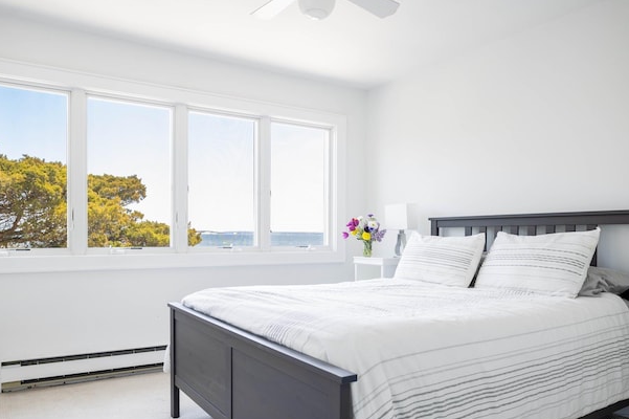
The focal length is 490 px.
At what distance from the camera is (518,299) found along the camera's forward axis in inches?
99.3

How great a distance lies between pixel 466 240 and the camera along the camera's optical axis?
3369 mm

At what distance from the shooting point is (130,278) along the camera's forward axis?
3759mm

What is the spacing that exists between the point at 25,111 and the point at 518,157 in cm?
363

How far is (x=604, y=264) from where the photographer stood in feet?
9.91

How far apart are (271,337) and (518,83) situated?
2.78 meters

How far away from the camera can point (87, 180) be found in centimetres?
367

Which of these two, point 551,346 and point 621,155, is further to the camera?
point 621,155

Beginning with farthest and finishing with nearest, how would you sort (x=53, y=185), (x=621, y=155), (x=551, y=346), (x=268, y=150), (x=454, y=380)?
1. (x=268, y=150)
2. (x=53, y=185)
3. (x=621, y=155)
4. (x=551, y=346)
5. (x=454, y=380)

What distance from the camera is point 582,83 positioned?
3180 mm

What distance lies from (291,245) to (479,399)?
3.11m

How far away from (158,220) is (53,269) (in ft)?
2.84

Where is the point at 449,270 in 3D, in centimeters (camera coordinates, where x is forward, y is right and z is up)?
(322, 89, -40)

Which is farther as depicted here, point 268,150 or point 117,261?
point 268,150

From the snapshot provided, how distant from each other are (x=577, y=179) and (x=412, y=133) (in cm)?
165

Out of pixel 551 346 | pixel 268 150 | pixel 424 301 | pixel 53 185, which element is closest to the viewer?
pixel 551 346

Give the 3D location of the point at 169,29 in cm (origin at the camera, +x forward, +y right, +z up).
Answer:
(354, -107, 131)

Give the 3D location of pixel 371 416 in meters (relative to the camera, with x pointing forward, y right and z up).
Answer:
(1.48, 0.17, -0.63)

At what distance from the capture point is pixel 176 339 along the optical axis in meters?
2.85

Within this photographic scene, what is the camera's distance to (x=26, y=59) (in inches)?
134

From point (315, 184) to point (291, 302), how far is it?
8.95ft

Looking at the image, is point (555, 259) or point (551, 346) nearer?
point (551, 346)

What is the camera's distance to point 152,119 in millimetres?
4046
